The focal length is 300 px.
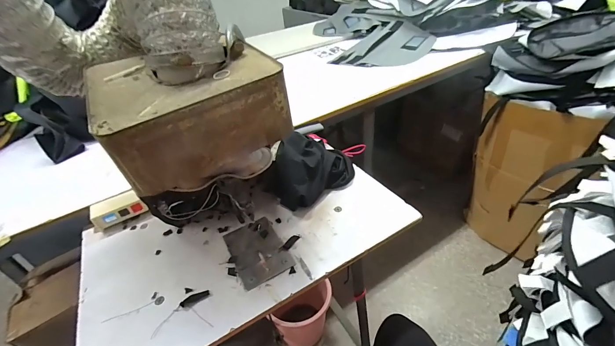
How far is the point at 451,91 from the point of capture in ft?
4.507

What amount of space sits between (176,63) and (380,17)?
123.0 cm

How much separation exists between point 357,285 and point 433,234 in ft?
2.154

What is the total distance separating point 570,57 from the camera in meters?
0.832

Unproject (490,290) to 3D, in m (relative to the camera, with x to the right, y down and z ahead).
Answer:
(0.696, 0.447, 1.123)

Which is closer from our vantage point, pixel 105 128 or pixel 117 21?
pixel 105 128

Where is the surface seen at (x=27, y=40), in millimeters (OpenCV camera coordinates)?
(-388, -183, 409)

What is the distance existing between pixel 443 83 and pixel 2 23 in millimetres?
1457

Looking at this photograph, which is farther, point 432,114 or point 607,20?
point 432,114

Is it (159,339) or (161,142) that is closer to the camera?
(161,142)

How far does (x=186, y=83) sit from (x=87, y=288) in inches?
16.63

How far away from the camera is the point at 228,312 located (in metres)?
0.466

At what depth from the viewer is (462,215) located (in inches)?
54.86

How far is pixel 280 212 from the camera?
2.060 feet

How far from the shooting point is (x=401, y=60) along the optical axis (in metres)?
1.152

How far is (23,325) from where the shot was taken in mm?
877

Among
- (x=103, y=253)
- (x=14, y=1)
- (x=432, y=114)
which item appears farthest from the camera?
(x=432, y=114)

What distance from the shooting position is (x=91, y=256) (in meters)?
0.575

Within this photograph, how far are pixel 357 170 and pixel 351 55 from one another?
0.675 meters

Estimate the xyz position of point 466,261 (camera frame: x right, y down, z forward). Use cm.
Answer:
(67.1, 37.3, 124.4)

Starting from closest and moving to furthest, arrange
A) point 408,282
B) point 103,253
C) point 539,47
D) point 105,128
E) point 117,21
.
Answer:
point 105,128 < point 117,21 < point 103,253 < point 539,47 < point 408,282

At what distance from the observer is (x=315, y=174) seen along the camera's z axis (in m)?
0.639

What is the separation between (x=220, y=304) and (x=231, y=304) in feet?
0.064
